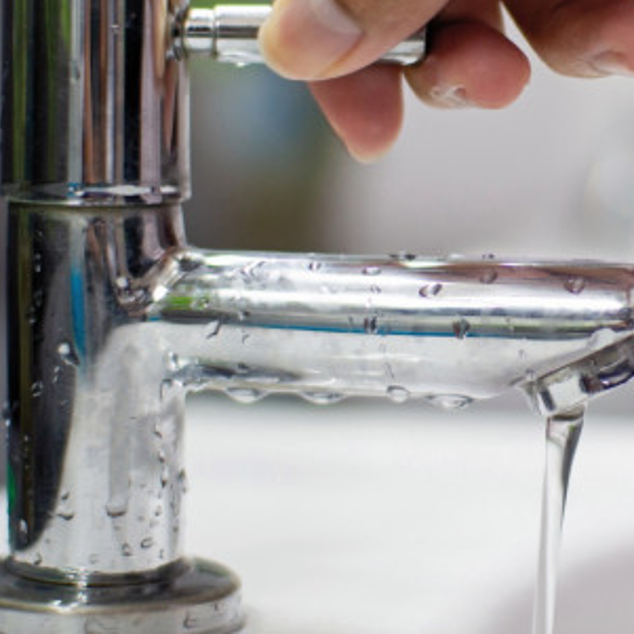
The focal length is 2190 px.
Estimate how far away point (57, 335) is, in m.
0.48
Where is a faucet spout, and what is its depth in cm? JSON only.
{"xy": [390, 321], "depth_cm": 46.2}
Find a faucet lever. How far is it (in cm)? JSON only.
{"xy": [247, 36], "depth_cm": 48.4}
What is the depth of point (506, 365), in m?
0.46
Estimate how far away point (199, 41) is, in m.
0.48
